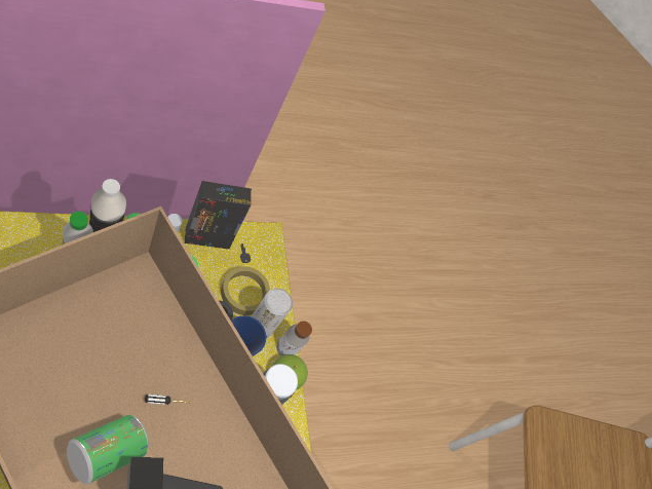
From the camera, how far is the bottle at (107, 205)?
[A] 1.2 m
[B] 1.7 m
[A]
Estimate the camera's range to the point at (124, 313).
[A] 1.2 m
[B] 0.7 m
[A]
Is it the screwdriver at (160, 400) or the point at (78, 204) that's closer to the camera?
[A] the screwdriver at (160, 400)
[B] the point at (78, 204)
[A]
Depth reading at the point at (200, 11)?
[A] 0.6 m
[B] 1.2 m
[B]
Compute the depth of the point at (211, 324) in camera coordinates.
[A] 1.2 m
[B] 0.6 m
[A]
Give me the depth of the point at (211, 312).
[A] 1.2 m
[B] 0.6 m
[C] 2.4 m
[D] 4.8 m
[A]
Along the viewing direction, how far away is the point at (166, 278)?
[A] 2.8 m
[B] 6.2 m
[C] 1.3 m
[C]
I need to know: is the point at (264, 449) over 0.73 m from the camera?
[A] Yes
[B] No
[A]
